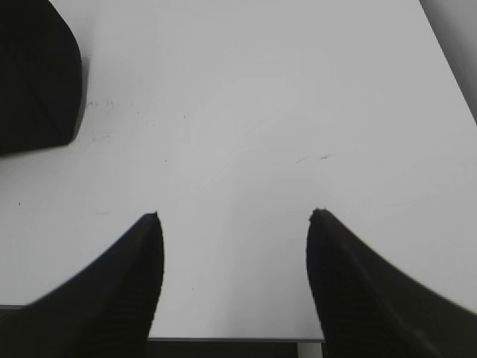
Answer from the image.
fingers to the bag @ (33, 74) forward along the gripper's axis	255 mm
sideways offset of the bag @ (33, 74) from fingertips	left by 186 mm
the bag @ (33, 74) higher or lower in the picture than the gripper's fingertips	higher
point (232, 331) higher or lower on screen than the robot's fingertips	lower
